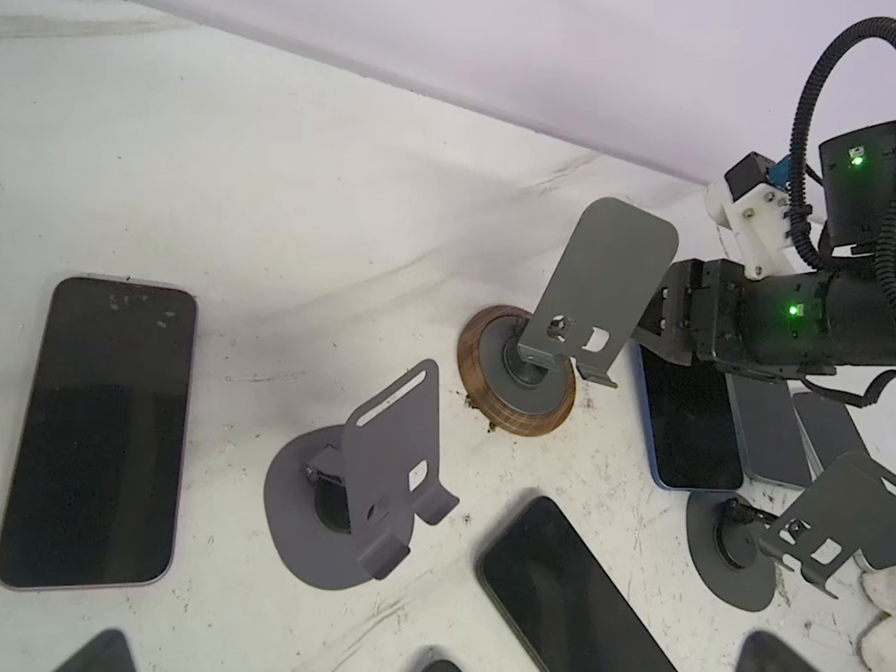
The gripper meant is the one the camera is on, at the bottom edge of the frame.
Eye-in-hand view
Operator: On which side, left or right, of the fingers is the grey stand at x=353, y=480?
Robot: left
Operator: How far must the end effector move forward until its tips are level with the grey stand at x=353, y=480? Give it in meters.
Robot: Approx. 0.134 m.
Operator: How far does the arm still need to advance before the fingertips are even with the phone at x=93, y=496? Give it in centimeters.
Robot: 15.5 cm in the pointing direction.
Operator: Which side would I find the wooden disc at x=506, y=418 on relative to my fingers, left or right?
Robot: Right for the wooden disc at x=506, y=418.
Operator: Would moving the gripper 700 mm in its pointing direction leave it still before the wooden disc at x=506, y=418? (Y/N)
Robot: N.
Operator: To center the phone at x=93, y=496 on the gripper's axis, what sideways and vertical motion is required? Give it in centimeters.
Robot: To line the gripper up with the phone at x=93, y=496 in its own frame, it should move 16.5 cm to the left and 10.6 cm down.
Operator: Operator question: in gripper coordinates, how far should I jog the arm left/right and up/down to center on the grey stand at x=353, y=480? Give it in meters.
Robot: To center the grey stand at x=353, y=480 on the tool axis, the gripper moves 0.038 m to the left and 0.080 m down.
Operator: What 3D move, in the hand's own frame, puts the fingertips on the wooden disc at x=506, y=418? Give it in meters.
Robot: Move 0.042 m to the right, 0.143 m down and 0.268 m forward.
